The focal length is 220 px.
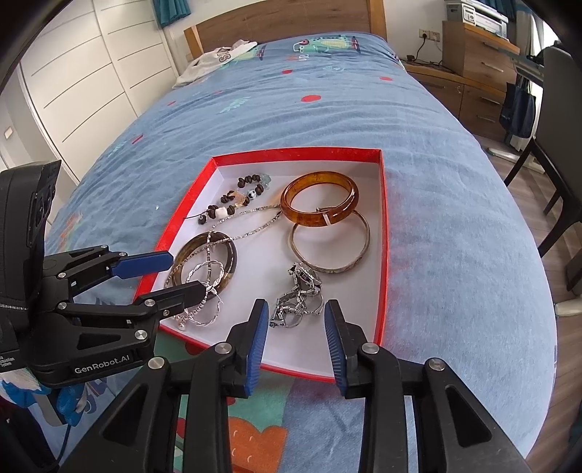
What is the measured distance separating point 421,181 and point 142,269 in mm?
286

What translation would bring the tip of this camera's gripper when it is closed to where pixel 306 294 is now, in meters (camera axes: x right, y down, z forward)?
(0.007, -0.001, 0.037)

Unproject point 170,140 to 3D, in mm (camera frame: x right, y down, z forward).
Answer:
(-289, -247, 414)

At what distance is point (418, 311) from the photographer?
0.464ft

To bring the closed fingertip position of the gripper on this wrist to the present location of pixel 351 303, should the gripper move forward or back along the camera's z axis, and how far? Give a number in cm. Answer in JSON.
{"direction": "forward", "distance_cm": 3.1}

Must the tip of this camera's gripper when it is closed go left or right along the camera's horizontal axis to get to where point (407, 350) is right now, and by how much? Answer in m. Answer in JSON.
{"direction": "right", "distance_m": 0.075}

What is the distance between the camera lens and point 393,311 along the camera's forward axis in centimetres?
14.7

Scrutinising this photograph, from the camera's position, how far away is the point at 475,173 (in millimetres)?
212

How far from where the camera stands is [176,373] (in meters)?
0.066

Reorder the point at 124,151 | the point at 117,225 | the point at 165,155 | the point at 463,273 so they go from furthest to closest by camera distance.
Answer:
the point at 124,151, the point at 165,155, the point at 117,225, the point at 463,273

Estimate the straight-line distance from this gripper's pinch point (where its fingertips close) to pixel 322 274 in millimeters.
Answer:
57

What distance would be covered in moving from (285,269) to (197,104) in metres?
0.667

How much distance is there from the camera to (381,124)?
289 millimetres

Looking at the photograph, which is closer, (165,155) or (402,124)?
(402,124)

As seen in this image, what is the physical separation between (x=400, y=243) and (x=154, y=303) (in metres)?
0.187

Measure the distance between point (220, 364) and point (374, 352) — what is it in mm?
57

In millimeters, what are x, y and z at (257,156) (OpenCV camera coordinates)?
(-44, -104, 241)

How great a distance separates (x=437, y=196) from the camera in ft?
0.639

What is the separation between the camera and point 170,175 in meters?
0.315

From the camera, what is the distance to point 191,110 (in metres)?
0.533

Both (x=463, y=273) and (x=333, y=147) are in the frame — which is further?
(x=333, y=147)

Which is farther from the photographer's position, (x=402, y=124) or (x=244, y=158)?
(x=402, y=124)

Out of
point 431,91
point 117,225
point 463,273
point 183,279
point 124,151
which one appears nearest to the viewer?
point 463,273

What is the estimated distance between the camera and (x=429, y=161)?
0.746ft

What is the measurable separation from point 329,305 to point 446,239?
0.440 feet

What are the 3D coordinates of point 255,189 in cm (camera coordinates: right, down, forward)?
(-4.6, -6.6, 24.4)

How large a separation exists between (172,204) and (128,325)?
0.213 metres
